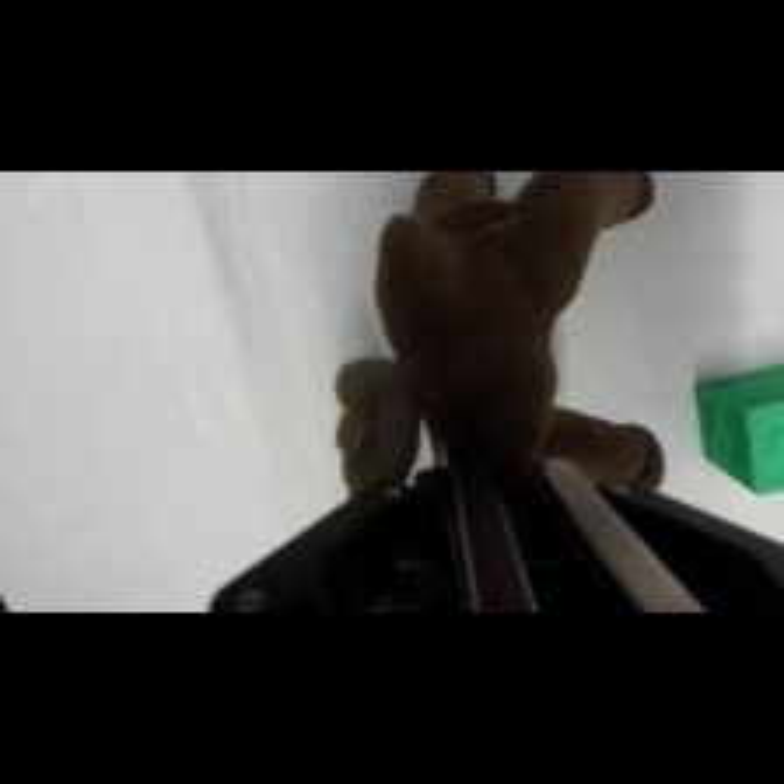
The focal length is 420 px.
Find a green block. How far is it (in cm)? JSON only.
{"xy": [740, 421], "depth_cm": 24.2}
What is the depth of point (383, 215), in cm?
26.7
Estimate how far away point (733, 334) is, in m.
0.27
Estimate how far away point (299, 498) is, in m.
0.33
